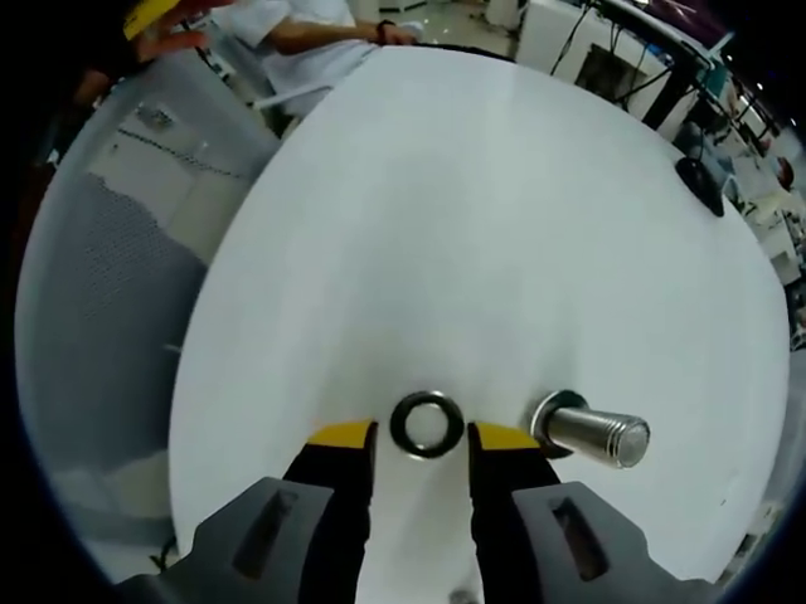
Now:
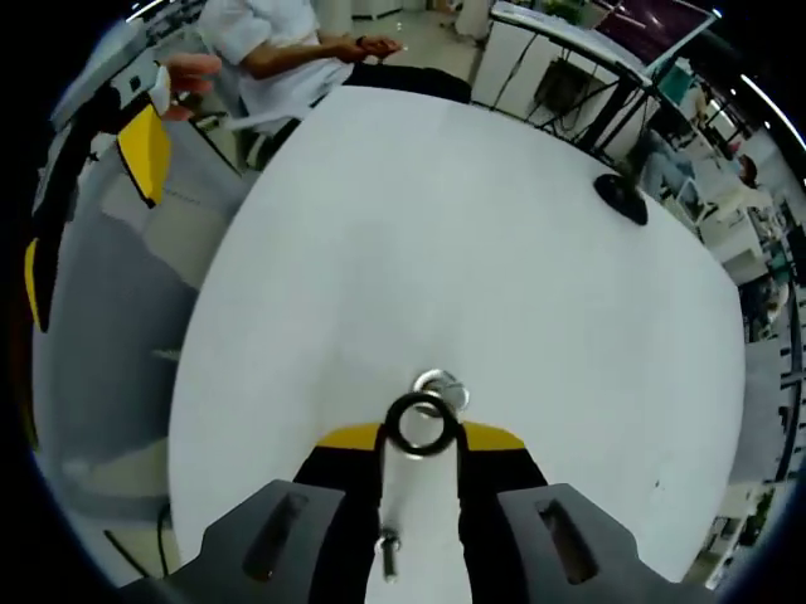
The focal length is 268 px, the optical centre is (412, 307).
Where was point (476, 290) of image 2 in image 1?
[597, 274]
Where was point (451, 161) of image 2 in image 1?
[538, 120]
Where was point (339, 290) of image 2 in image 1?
[415, 266]
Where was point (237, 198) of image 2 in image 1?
[264, 153]
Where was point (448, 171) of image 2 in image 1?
[538, 130]
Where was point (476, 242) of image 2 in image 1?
[588, 213]
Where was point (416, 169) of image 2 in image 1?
[500, 123]
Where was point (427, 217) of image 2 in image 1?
[526, 176]
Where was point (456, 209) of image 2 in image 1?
[557, 172]
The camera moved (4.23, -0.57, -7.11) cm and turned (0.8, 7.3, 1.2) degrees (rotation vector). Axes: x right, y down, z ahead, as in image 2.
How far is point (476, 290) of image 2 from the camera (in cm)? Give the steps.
Same point in image 1: (597, 274)
Lens distortion: too large to triangulate
Estimated depth ≈ 22.3 cm
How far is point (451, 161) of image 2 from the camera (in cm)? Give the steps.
Same point in image 1: (538, 120)
Lens distortion: too large to triangulate
Estimated depth ≈ 26.2 cm
